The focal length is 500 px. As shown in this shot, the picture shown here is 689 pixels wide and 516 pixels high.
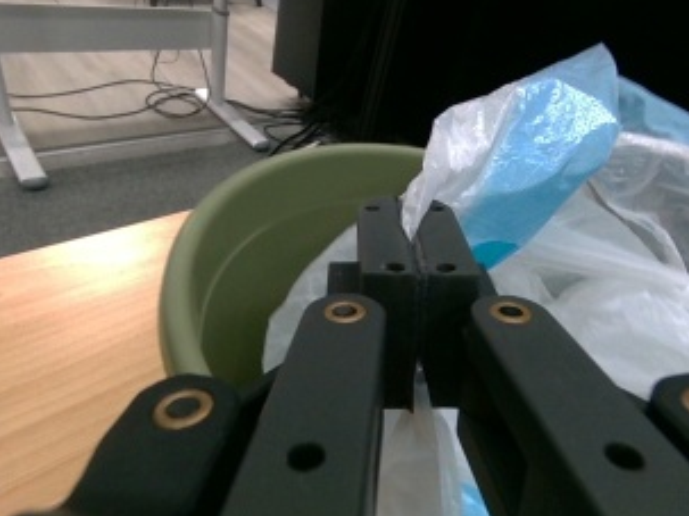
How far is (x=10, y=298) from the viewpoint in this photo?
0.382m

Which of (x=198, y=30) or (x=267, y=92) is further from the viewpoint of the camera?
(x=267, y=92)

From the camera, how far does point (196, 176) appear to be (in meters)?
1.685

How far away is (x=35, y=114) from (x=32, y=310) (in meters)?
1.718

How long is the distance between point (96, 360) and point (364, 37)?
157.6 cm

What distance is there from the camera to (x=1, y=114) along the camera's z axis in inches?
62.35

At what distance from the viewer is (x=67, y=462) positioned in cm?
29.9

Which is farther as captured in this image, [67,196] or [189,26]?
[189,26]

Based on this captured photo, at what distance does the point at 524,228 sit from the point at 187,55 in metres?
2.537

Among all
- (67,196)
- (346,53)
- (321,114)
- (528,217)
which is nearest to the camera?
(528,217)

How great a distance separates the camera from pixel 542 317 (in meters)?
0.075

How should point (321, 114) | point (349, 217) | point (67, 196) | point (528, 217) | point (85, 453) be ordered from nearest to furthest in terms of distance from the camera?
1. point (528, 217)
2. point (349, 217)
3. point (85, 453)
4. point (67, 196)
5. point (321, 114)

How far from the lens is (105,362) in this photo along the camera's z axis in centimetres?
35.5

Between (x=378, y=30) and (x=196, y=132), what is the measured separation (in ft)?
2.562

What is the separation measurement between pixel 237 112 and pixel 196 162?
44.7cm

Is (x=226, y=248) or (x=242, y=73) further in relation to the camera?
(x=242, y=73)

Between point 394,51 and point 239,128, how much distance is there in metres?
0.736

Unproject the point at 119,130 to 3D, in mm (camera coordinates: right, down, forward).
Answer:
(-802, -457, 1798)

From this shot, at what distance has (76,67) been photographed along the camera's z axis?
212.1 centimetres

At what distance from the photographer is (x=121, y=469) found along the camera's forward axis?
5.3 cm

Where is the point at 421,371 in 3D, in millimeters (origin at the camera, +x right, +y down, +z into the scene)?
(14, 21, 91)

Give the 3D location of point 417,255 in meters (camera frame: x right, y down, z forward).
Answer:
(0.014, 0.000, 0.094)

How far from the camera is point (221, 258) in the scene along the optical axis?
20.3 centimetres
